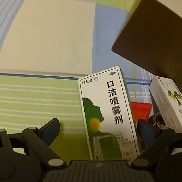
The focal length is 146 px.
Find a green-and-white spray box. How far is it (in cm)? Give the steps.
Position in the image: (108, 114)
Edge pixels: (84, 120), (132, 111)
Apparent size = √((132 - 84)² + (120 - 111)²) = 49 px
True size ≈ 5.5 cm
Distance = focal length × true size / apparent size = 146 × 5.5 / 49 = 16.4 cm
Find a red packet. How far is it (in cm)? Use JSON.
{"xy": [141, 108], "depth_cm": 19.2}
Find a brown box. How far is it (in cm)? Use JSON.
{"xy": [180, 55], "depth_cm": 18.0}
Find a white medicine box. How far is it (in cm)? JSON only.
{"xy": [172, 106], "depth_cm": 17.4}
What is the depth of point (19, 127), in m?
0.160
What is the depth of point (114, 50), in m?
0.235
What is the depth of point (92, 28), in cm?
24.3
